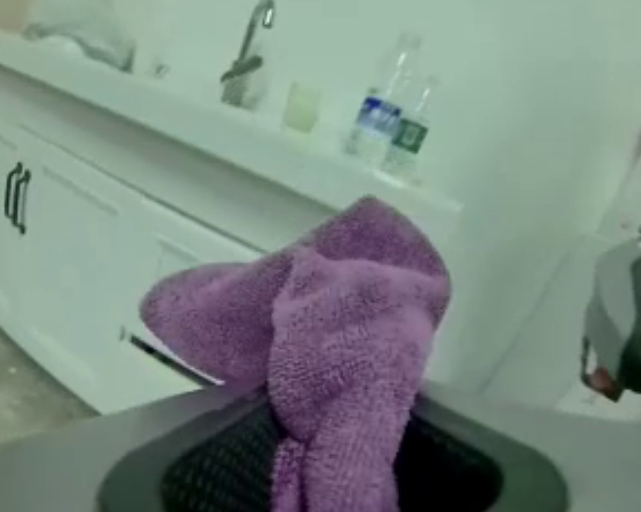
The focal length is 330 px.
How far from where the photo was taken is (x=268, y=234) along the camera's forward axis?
0.39 m

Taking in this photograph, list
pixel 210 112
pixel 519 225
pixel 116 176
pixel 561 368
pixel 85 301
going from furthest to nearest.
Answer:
pixel 519 225, pixel 561 368, pixel 85 301, pixel 116 176, pixel 210 112

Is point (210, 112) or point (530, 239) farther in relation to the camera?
point (530, 239)

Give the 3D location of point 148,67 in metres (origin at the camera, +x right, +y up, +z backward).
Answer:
(-0.485, 0.512, -0.784)

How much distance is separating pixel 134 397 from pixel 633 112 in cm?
126.0

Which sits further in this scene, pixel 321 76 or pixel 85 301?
pixel 321 76

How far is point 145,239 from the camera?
439mm

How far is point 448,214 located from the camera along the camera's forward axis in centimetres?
30.0

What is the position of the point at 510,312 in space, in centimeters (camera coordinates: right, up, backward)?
(50.1, -16.0, -82.3)

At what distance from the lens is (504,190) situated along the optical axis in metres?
0.74

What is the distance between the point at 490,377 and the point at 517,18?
94.9 centimetres

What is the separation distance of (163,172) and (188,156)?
4.6 centimetres

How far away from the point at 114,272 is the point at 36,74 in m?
0.33

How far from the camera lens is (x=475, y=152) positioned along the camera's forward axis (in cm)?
73.6

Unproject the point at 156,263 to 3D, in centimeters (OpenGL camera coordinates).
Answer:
(-22.8, -1.4, -44.6)

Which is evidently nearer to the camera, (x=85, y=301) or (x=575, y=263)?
(x=85, y=301)

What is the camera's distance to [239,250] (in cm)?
40.7

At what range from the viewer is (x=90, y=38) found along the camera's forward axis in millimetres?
595

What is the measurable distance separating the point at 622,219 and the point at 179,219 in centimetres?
96.8

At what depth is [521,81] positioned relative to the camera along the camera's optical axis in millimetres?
656

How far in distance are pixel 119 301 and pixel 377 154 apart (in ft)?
1.52

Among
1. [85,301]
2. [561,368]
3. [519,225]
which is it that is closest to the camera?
[85,301]

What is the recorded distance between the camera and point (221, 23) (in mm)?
781
